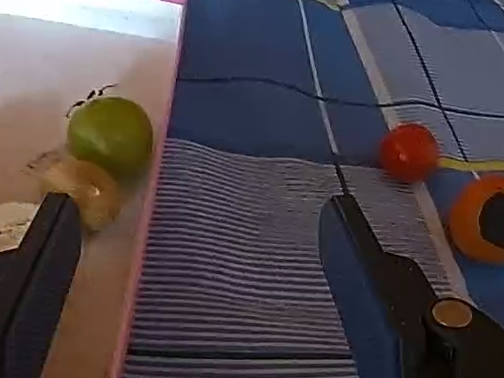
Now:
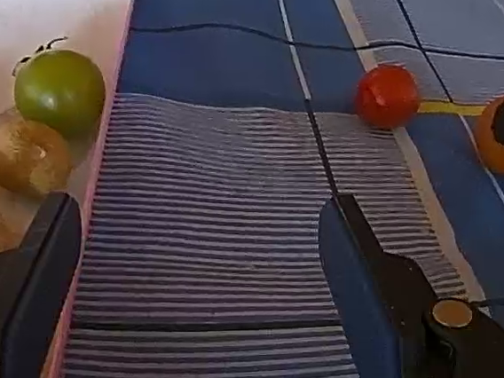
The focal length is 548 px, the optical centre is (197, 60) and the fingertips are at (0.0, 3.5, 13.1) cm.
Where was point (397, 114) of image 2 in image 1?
[418, 170]
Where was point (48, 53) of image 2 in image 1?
[100, 99]
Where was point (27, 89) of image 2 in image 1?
[80, 131]
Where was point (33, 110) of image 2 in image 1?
[85, 151]
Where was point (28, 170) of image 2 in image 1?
[85, 208]
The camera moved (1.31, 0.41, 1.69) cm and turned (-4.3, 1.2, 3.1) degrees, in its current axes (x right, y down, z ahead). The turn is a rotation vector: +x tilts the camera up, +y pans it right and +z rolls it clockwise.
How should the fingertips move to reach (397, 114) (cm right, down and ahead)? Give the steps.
In image 1: (418, 170)
Lens distortion: too large to triangulate
Depth by eye ~ 22.6 cm
Right of the camera ~ 8.7 cm
Down from the camera ~ 2.3 cm
From the fingertips = (right, down, depth) - fingertips = (8.7, 2.3, 22.6) - (0.0, 3.5, 13.1) = (8.7, -1.2, 9.5) cm
Between the fingers? no
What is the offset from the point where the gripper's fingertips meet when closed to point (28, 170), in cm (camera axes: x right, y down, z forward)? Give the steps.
In image 1: (85, 208)
Lens distortion: small
Corrected for the turn = (85, 208) rotated by (4.3, -1.2, -3.1) degrees = (82, 171)
Shift in x = 82 - 28 = 54 px
Pixels from centre = 82 - 197 = -115 px
Depth = (focal length * move right - pixels from centre * move ahead) / shift = (548 * 1.31 - (-115) * 1.69) / 54 = (717.88 - (-194.35)) / 54 = 912.23 / 54 = 16.9 cm
Right of the camera ~ -5.5 cm
Down from the camera ~ 3.6 cm
From the fingertips = (right, down, depth) - fingertips = (-5.5, 3.6, 16.9) - (0.0, 3.5, 13.1) = (-5.5, 0.1, 3.8) cm
Between the fingers? no
